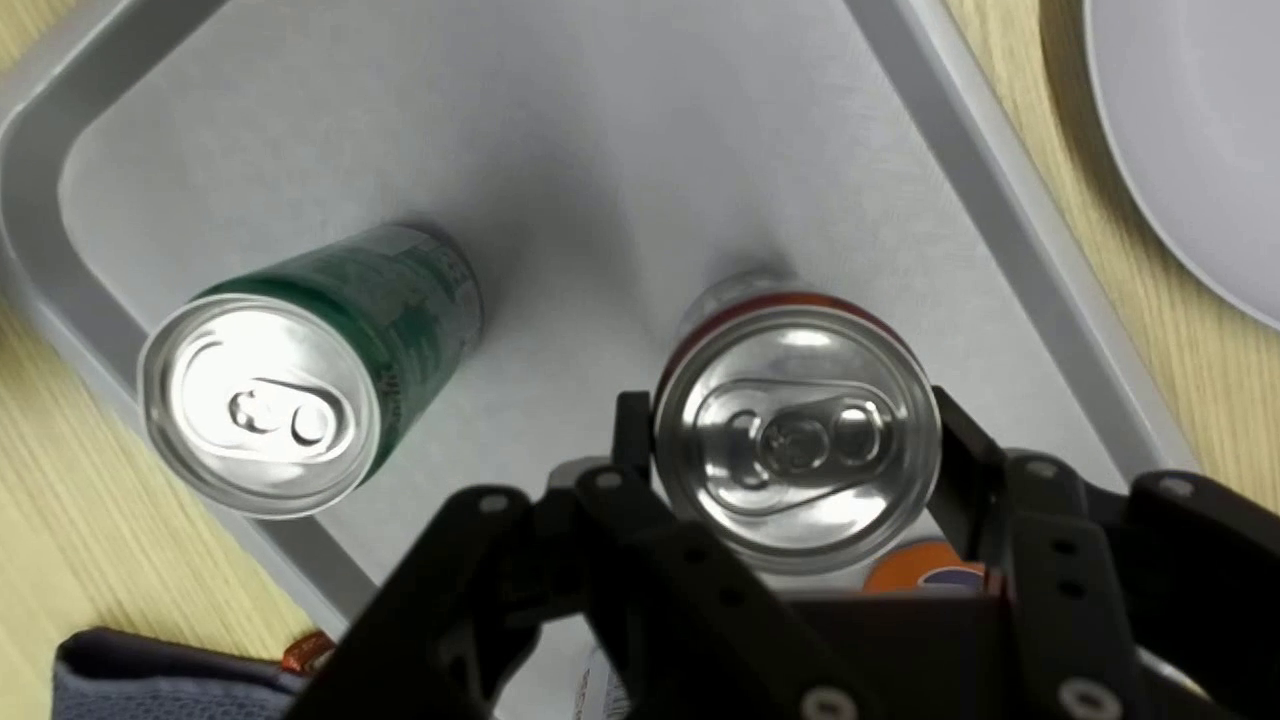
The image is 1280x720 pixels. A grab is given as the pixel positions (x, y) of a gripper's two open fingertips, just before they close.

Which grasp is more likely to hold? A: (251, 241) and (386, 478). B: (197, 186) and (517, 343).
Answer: A

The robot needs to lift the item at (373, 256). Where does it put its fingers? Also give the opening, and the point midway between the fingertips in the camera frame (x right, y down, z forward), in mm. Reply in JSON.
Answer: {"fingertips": [[222, 241], [415, 480]], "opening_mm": 77, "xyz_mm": [-84, 4, 190]}

